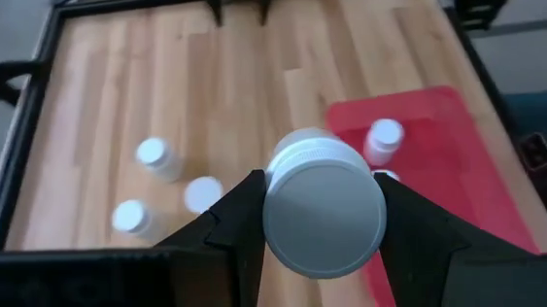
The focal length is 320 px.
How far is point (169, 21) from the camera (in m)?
0.609
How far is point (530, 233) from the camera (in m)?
0.401
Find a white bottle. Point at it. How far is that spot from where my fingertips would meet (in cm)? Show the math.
Where the fingertips would meet: pixel (325, 190), depth ≈ 11.0 cm
White bottle: pixel (385, 136), depth ≈ 39.6 cm
Forward = object depth − fingertip depth = 39.6 − 11.0 = 28.6 cm
Right of the fingertips ≈ 10.2 cm
Down from the fingertips ≈ -1.8 cm
Distance = √(forward² + right² + down²) = √(28.6² + 10.2² + (-1.8)²) = 30.4 cm
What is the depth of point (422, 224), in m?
0.072
